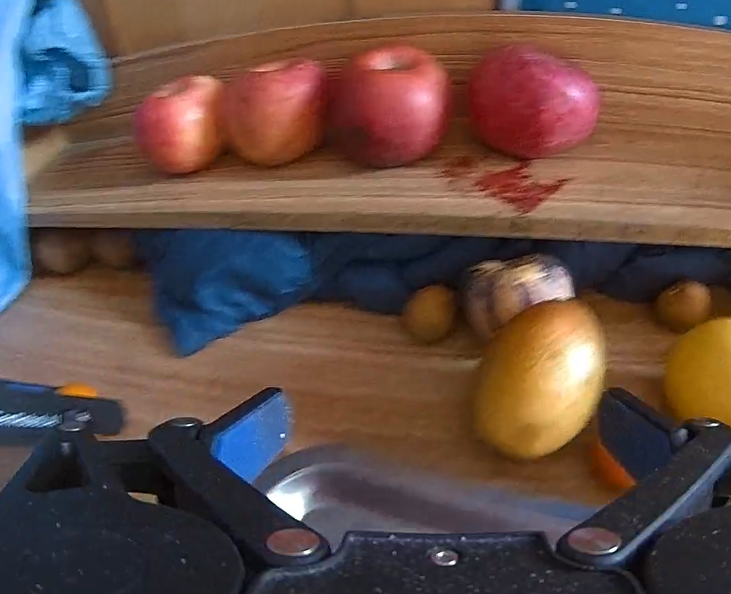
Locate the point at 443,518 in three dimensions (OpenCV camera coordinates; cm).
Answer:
(2.8, 8.8, 18.7)

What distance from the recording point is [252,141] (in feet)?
0.897

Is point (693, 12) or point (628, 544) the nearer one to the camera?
point (628, 544)

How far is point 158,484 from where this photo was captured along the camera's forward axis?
85 millimetres

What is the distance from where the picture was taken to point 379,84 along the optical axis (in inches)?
9.49

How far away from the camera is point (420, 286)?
275mm

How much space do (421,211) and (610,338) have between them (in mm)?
119

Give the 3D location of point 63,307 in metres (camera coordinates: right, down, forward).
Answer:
(-0.232, 0.011, 0.343)

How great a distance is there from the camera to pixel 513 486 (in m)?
0.199

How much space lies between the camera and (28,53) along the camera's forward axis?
0.940ft

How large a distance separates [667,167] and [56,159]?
18.44 inches

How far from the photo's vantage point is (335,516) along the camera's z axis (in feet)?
0.658

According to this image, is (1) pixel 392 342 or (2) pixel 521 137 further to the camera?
(1) pixel 392 342

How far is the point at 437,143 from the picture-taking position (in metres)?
0.262

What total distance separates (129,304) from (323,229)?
166mm

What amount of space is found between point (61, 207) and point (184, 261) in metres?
0.127

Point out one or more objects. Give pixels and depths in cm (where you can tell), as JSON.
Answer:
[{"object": "golden oval fruit", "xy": [539, 378], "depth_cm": 18.3}, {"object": "wooden shelf", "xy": [679, 202], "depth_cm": 21.2}, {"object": "orange", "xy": [77, 389]}, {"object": "metal tray", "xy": [370, 487], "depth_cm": 19.9}, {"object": "red stain", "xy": [511, 182], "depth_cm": 24.5}]
